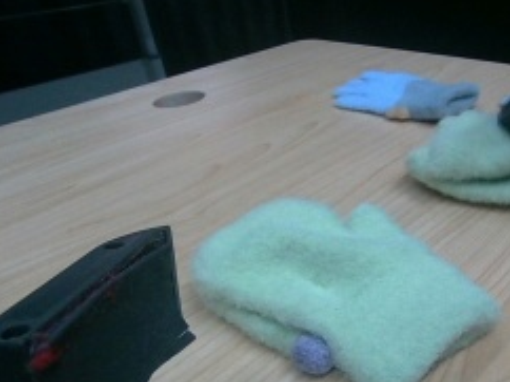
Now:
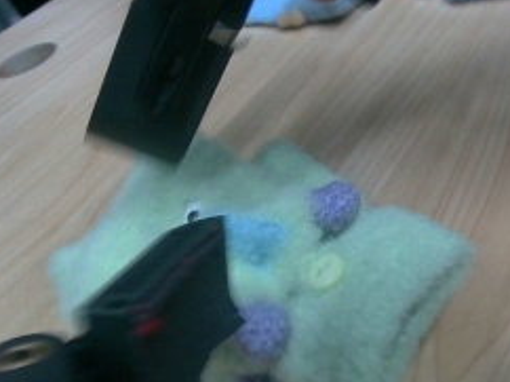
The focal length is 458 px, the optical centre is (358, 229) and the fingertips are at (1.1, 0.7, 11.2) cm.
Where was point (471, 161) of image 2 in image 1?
out of view
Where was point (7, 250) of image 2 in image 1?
[127, 218]
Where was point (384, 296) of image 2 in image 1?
[423, 324]
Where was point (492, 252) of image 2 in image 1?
out of view
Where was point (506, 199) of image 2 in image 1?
out of view
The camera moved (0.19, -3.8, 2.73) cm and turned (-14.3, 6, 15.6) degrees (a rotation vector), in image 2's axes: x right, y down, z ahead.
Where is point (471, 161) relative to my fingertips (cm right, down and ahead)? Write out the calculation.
Same point in image 1: out of view, so can't triangulate
Estimated depth: about 18.6 cm
Right of the camera = (x - centre x) * depth / focal length = (471 - 358) * 18.6 / 458 = 4.6 cm
Down from the camera = (y - centre y) * depth / focal length = (161 - 229) * 18.6 / 458 = -2.8 cm
Offset = (right, down, depth) - fingertips = (4.6, -2.8, 18.6) - (1.1, 0.7, 11.2) = (3.5, -3.5, 7.4) cm
Between the fingers? no
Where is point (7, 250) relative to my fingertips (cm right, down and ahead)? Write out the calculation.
Same point in image 1: (127, 218)
Lens distortion: small
With the camera's turn undone = (127, 218) rotated by (14.3, -6, -15.6) degrees = (48, 174)
Disparity in y = 174 - 250 = -76 px
Pixels from centre = 174 - 229 = -55 px
Depth = (focal length * move down - pixels from centre * move ahead) / disparity = (458 * (-3.8) - (-55) * 2.73) / (-76) = (-1740.4 - (-150.15)) / (-76) = -1590.25 / (-76) = 20.9 cm
Right of the camera: about -16.2 cm
Down from the camera: about 1.0 cm
Offset = (right, down, depth) - fingertips = (-16.2, 1.0, 20.9) - (1.1, 0.7, 11.2) = (-17.3, 0.3, 9.7) cm
Between the fingers? no
